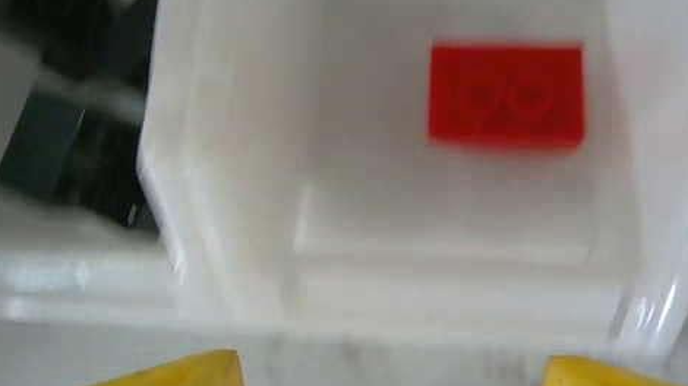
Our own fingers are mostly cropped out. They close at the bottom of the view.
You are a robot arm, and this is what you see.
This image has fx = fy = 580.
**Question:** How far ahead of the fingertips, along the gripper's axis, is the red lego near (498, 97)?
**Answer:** Around 10.2 centimeters

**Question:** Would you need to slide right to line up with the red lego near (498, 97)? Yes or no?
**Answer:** Yes

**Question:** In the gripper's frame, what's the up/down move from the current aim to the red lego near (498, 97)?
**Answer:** Up: 1.5 centimeters

